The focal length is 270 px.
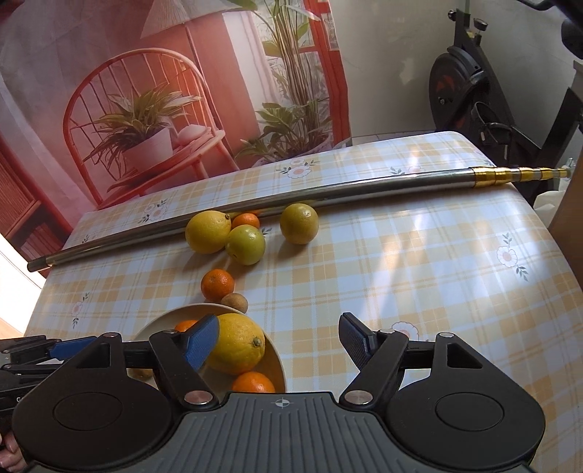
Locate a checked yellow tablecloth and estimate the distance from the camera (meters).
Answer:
(419,262), 0.267 meters

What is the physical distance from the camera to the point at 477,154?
357mm

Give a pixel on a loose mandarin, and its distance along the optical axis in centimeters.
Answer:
(218, 285), 28.7 centimeters

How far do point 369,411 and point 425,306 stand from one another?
220 millimetres

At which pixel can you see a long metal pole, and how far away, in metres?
[364,187], 0.327 metres

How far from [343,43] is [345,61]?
0.094 meters

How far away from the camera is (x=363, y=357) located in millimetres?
94

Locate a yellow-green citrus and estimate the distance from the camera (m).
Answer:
(299, 223), 0.301 m

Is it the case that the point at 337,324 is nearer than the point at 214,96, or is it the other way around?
the point at 337,324

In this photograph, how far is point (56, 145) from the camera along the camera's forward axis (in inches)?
18.53

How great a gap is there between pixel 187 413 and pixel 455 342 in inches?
3.36

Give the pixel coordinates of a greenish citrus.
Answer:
(245, 244)

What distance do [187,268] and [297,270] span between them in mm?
152

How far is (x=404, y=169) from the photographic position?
36.9 cm

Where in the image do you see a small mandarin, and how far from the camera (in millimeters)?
[246, 220], 336 millimeters

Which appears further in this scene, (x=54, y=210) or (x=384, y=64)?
(x=384, y=64)

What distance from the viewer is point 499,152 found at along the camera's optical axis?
58.1 cm

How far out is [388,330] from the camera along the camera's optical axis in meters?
0.232

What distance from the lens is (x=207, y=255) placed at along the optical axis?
14.07 inches

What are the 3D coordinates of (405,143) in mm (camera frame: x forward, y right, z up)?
(417, 225, 198)

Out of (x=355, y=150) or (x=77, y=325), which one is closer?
(x=77, y=325)

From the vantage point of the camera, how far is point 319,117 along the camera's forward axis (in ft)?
2.813

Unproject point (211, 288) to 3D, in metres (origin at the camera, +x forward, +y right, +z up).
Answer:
(0.286, -0.071, -0.036)
